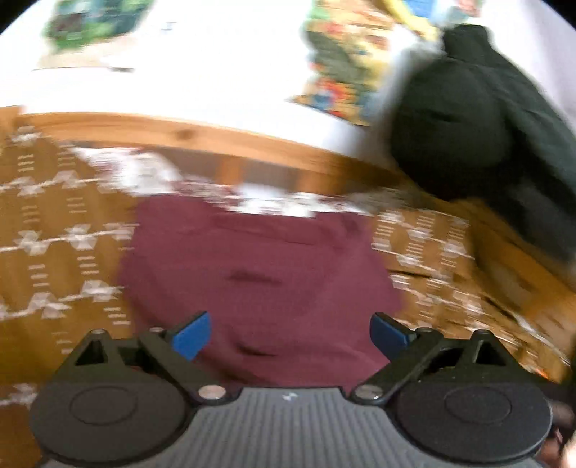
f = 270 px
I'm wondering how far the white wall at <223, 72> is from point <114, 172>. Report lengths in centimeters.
30.5
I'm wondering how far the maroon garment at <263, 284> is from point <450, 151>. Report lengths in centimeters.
39.1
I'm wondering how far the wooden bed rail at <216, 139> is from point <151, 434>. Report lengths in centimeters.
51.1
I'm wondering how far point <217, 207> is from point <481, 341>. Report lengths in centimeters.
44.5
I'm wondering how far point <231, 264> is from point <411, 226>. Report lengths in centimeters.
36.8
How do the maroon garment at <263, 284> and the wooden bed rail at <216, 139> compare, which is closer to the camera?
maroon garment
